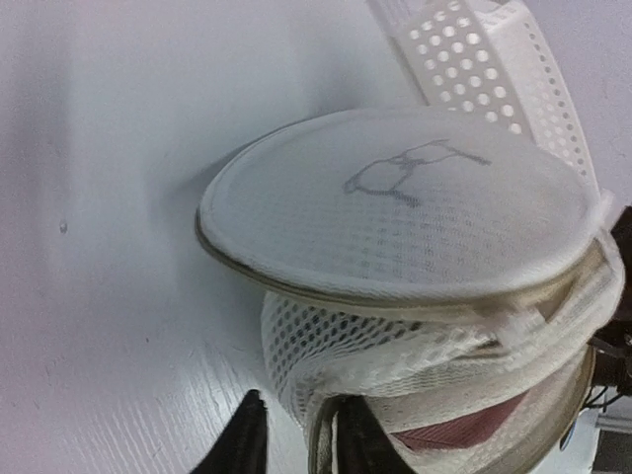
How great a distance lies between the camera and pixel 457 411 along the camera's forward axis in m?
0.082

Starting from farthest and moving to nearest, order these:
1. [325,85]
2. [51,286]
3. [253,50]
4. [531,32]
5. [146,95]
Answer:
[531,32], [325,85], [253,50], [146,95], [51,286]

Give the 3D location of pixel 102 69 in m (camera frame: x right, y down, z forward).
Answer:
(-0.108, -0.085, 0.140)

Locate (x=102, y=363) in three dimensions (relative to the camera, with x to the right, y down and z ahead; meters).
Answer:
(-0.094, 0.060, 0.127)

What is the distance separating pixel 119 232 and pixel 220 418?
104 millimetres

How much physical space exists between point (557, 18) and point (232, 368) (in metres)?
0.845

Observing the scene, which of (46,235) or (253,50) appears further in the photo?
(253,50)

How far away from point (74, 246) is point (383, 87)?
0.231 m

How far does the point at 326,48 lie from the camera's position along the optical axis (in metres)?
0.217

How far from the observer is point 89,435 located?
11.6 centimetres

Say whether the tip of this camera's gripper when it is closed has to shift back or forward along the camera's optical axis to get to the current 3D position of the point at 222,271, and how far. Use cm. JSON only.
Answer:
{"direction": "forward", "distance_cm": 6.9}

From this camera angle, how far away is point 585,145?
30.3 cm

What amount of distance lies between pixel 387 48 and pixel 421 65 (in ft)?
0.104

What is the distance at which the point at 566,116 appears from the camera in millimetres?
309

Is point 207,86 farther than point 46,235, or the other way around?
point 207,86

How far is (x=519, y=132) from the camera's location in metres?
0.203

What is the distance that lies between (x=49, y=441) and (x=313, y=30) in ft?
0.971

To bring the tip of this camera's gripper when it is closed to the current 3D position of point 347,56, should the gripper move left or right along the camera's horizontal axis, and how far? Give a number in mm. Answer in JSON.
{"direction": "right", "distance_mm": 30}

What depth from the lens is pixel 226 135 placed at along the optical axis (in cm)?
17.2

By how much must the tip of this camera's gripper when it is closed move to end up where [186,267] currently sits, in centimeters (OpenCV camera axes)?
(-5.7, -3.6, 6.1)

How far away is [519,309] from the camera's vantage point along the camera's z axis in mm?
82

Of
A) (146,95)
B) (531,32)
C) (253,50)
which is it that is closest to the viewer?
(146,95)

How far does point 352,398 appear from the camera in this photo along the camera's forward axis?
83mm

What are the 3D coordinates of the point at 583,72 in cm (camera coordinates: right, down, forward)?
(56.4, -32.6, 47.6)

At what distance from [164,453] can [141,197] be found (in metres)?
0.128

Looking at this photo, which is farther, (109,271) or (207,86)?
(207,86)

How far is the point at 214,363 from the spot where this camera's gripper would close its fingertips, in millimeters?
77
